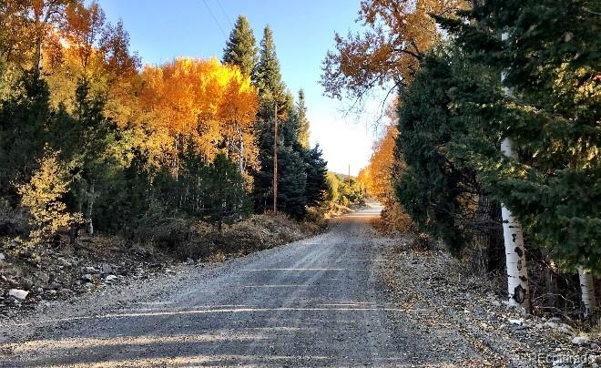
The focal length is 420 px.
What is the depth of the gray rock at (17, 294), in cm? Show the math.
Edges: (8, 293), (28, 295)
Real span: about 38.2 cm
Span in the image = sqrt((28 - 8)^2 + (295 - 293)^2) = 20 px
Depth = focal length * real span / span in the image = 420 * 38.2 / 20 = 802.2 cm
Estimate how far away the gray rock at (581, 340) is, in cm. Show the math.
Edges: (571, 340), (591, 341)
Real span: about 24.5 cm
Span in the image = sqrt((591 - 571)^2 + (341 - 340)^2) = 20 px
Depth = focal length * real span / span in the image = 420 * 24.5 / 20 = 514.5 cm
